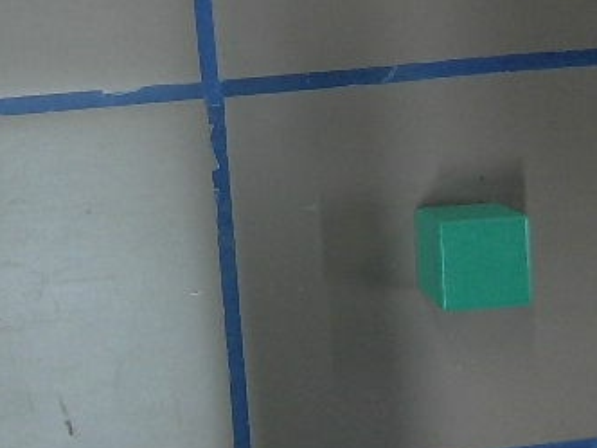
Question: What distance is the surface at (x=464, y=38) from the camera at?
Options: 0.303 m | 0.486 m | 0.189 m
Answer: 0.486 m

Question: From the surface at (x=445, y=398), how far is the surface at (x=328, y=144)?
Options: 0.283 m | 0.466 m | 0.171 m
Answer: 0.171 m

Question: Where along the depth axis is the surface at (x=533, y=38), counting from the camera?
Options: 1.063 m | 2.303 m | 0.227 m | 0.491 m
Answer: 0.491 m

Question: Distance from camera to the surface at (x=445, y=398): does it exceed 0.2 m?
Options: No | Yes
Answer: Yes

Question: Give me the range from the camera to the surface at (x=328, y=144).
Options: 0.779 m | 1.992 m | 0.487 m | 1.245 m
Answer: 0.487 m

